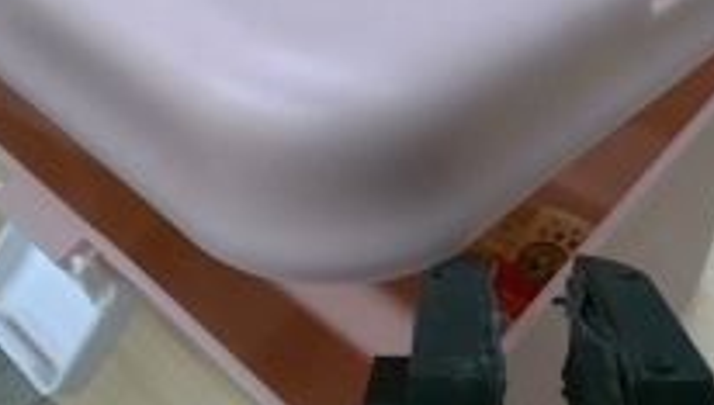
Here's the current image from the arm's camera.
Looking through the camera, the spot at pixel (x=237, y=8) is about 0.117 m away.
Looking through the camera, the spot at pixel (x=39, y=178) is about 0.196 m away.
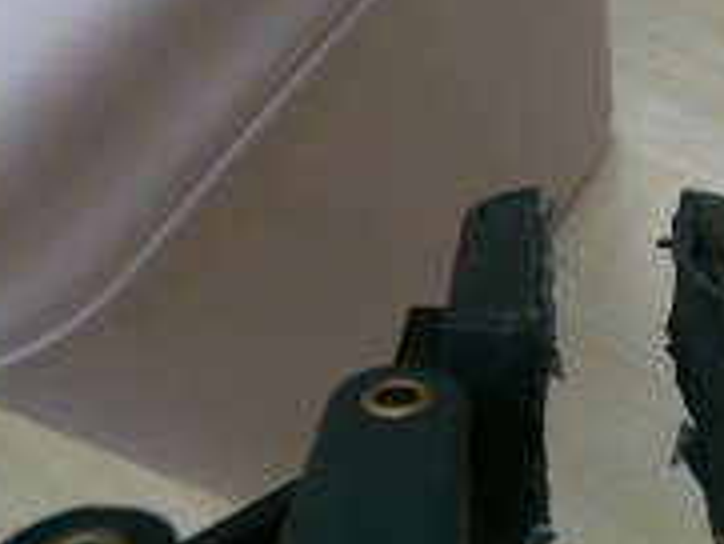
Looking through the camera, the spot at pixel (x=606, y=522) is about 0.203 m away.
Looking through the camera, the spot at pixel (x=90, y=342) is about 0.122 m away.
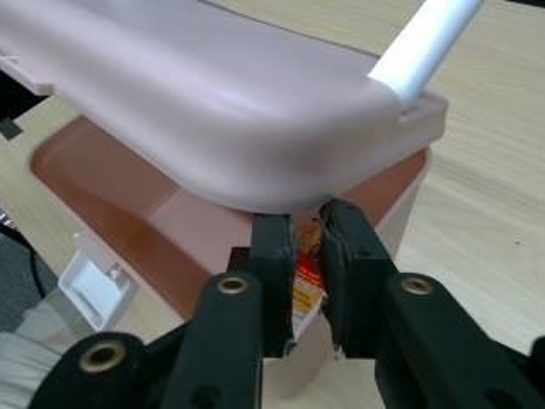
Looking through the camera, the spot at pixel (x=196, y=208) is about 0.352 m away.
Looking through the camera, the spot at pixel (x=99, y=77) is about 0.103 m away.
